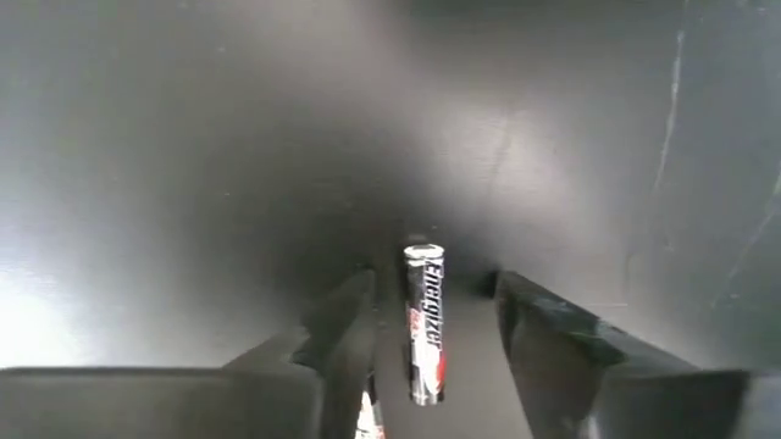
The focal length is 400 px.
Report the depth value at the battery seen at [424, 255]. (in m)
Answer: 0.105
